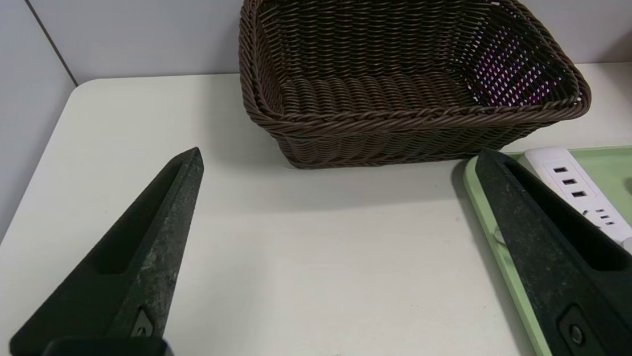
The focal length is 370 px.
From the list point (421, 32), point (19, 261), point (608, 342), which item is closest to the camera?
point (608, 342)

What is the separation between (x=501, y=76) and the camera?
1.323 ft

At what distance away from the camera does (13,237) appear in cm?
31.9

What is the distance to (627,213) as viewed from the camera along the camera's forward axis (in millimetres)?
356

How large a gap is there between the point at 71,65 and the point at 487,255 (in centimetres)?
50.3

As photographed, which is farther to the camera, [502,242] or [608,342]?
[502,242]

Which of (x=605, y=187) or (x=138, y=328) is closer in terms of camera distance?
(x=138, y=328)

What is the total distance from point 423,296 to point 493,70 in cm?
26.8

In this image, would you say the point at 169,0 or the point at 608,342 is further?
the point at 169,0

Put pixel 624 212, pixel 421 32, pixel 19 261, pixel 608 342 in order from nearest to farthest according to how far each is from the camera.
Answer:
1. pixel 608 342
2. pixel 19 261
3. pixel 624 212
4. pixel 421 32

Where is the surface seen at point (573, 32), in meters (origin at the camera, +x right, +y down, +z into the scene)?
(0.329, -0.186, 0.468)

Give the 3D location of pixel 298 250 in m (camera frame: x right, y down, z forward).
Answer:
(-0.015, 0.063, 0.322)

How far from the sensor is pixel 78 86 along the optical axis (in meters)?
0.441

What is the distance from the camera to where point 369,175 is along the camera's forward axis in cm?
37.4

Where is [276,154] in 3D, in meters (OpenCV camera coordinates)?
(-0.042, -0.025, 0.385)

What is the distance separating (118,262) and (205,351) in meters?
0.231

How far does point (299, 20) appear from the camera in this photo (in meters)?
0.399

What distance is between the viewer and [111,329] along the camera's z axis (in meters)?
0.062

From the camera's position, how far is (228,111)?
1.388ft

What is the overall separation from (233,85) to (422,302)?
12.76 inches

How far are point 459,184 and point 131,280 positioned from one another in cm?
35.2

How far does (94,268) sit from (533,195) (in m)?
0.104

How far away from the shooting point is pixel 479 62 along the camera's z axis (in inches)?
17.06
